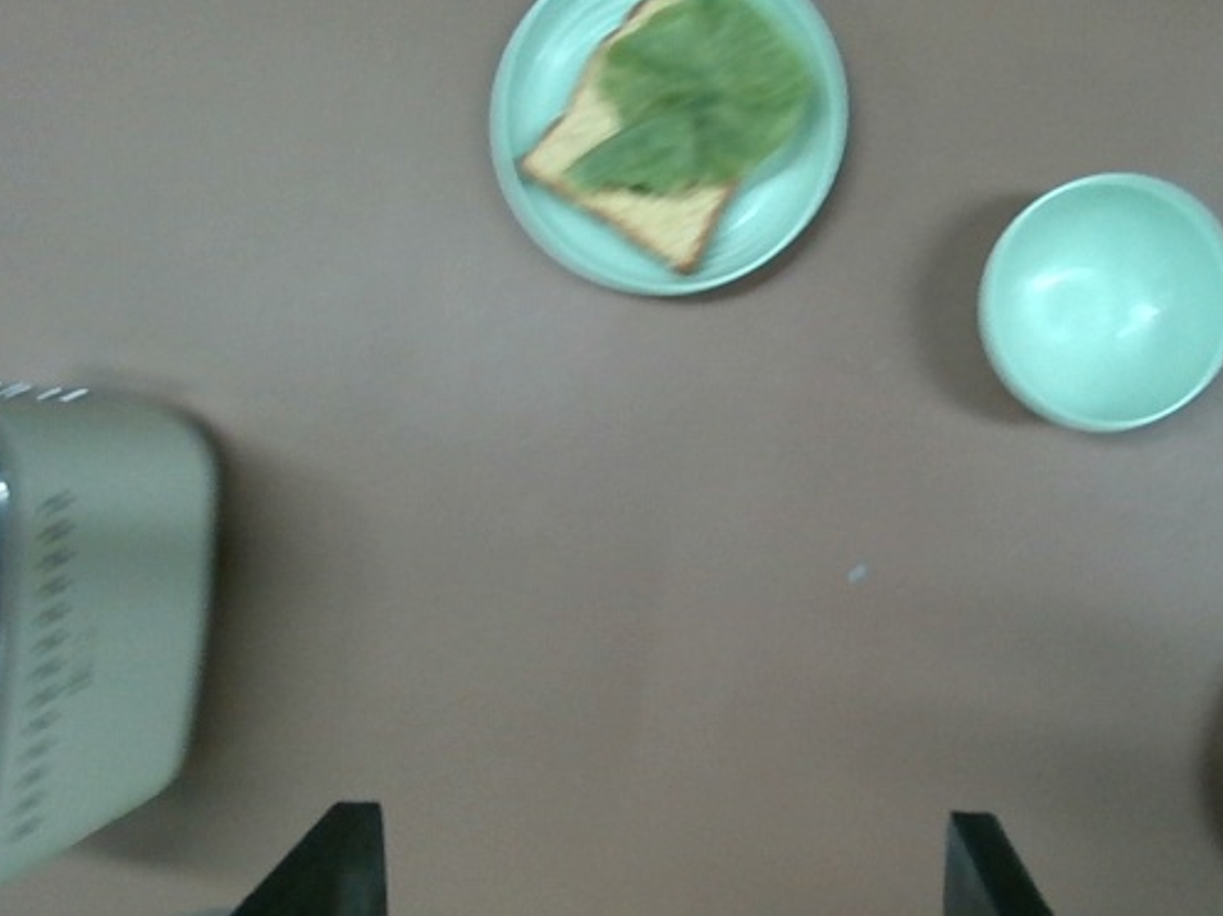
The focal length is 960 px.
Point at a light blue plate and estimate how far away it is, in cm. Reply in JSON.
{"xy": [589, 1], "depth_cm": 54.8}
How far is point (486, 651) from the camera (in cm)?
58.4
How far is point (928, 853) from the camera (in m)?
0.580
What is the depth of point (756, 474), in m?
0.572
